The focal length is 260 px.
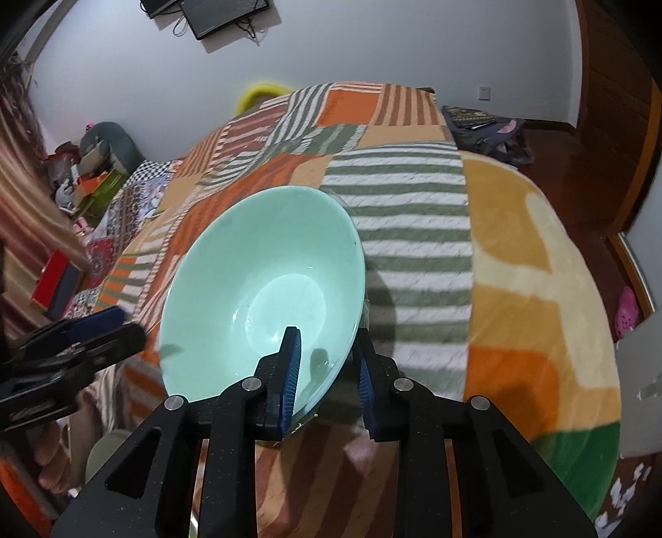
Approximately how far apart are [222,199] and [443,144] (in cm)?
27.7

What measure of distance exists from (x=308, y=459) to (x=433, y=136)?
39.8 cm

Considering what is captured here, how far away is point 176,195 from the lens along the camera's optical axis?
0.545 metres

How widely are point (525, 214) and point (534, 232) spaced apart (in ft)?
0.072

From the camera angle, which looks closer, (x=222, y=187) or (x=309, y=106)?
(x=222, y=187)

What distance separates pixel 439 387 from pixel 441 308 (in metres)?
0.048

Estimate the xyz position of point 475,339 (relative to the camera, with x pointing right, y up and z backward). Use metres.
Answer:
(0.089, -0.038, -0.128)

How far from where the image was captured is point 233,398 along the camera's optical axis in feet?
0.230

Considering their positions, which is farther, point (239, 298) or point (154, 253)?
point (154, 253)

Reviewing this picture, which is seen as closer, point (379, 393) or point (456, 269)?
point (379, 393)

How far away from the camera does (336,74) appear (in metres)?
1.037

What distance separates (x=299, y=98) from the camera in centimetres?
52.4

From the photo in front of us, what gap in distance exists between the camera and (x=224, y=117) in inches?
47.18

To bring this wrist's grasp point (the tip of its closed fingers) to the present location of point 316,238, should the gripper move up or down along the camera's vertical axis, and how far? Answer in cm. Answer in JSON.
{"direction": "up", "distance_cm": 6.0}

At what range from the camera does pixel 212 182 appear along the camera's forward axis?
1.489 ft

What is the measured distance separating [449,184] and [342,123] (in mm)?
297

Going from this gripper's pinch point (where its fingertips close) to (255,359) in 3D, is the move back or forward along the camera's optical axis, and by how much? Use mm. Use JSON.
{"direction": "forward", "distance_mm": 30}

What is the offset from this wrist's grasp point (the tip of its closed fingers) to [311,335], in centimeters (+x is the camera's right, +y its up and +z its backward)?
(-0.9, 0.0, -2.5)

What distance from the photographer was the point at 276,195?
16.8cm

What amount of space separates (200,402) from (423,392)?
74 millimetres

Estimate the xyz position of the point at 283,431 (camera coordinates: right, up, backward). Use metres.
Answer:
(-0.012, -0.047, -0.066)

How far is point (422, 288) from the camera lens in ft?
0.513

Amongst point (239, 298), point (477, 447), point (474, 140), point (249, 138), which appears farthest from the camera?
point (474, 140)

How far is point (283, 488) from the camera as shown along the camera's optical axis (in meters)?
0.109

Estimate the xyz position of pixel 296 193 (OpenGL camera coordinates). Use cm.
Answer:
(-1.8, 5.4, -16.2)

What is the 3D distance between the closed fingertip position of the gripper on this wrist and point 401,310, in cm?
5.5

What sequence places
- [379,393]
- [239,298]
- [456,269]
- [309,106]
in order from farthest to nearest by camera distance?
1. [309,106]
2. [239,298]
3. [456,269]
4. [379,393]
